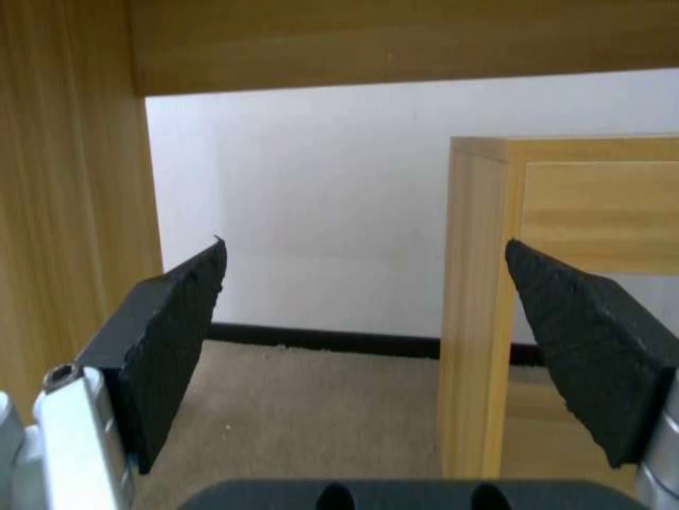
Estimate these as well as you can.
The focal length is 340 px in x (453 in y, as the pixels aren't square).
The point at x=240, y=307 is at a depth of 111.8 cm.
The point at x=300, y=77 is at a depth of 61.3 cm.
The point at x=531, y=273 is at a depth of 11.0 cm.
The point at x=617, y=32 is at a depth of 49.8 cm.
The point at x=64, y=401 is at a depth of 6.7 cm.
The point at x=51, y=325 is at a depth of 59.0 cm.
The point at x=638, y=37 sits 49.5 cm from the camera.
